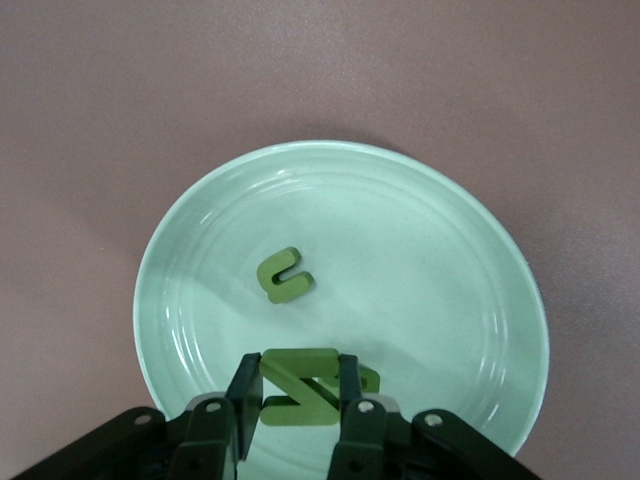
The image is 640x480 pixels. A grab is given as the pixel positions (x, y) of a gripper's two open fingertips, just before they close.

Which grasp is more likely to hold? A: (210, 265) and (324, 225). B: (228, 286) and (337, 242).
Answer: B

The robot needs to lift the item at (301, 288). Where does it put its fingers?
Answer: [[254, 245], [308, 308]]

